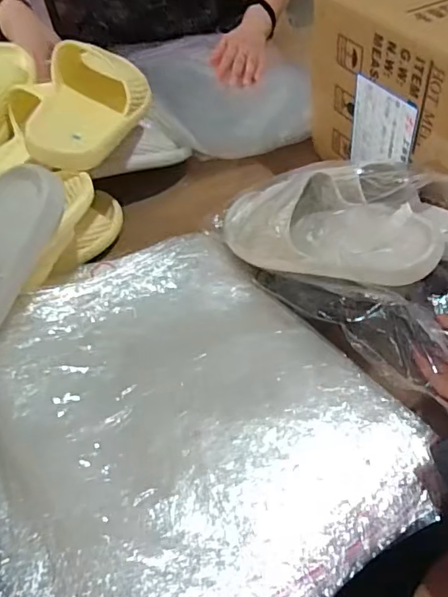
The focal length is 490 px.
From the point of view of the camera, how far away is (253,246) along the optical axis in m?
0.58

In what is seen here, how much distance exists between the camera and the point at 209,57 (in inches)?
39.07

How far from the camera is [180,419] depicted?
462 millimetres

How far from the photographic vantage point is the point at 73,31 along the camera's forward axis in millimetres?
1266

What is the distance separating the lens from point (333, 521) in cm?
39.2

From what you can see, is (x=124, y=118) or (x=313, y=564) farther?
(x=124, y=118)

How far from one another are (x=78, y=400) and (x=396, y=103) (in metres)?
0.50

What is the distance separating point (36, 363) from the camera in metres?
0.50

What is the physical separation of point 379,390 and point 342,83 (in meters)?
0.43

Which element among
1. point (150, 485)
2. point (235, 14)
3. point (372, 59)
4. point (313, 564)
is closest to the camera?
point (313, 564)

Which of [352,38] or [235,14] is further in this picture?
[235,14]

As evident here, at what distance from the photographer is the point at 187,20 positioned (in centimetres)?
109.6

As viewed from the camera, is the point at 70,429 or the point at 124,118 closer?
the point at 70,429

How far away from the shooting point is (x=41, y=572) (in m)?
0.39

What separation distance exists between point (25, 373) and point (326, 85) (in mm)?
533

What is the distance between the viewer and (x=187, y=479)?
1.379 feet

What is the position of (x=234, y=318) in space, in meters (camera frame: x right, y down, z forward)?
(0.017, 0.026, 0.562)

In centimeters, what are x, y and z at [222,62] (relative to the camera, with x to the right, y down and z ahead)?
(1.1, -41.4, 95.4)

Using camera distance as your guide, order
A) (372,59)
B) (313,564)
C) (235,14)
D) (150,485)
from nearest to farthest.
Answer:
1. (313,564)
2. (150,485)
3. (372,59)
4. (235,14)

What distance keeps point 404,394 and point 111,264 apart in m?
0.38

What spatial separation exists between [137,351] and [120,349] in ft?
0.05

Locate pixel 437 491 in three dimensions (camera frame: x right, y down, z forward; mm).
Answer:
(199, 181, 406)

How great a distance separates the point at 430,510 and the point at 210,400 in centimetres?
23.2
